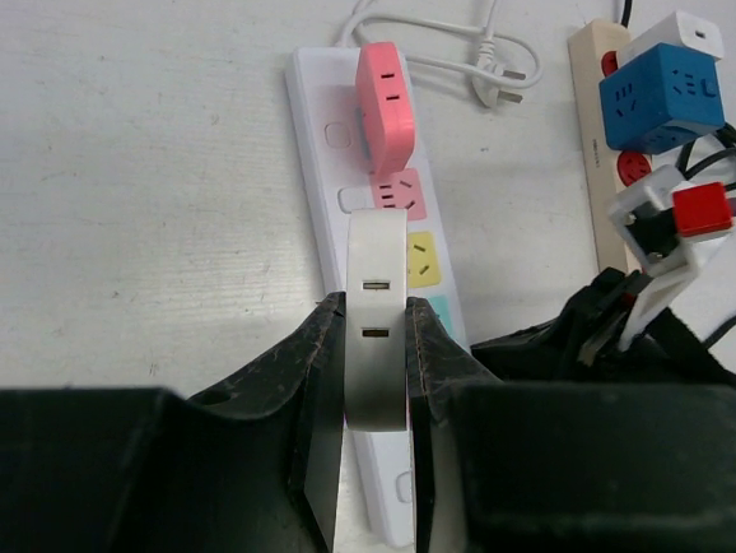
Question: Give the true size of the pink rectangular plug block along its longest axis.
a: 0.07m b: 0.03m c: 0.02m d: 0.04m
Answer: a

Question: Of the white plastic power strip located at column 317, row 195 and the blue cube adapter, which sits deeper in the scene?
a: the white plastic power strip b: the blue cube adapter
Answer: b

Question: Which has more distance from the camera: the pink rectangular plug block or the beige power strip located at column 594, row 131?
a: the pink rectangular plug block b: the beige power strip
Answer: b

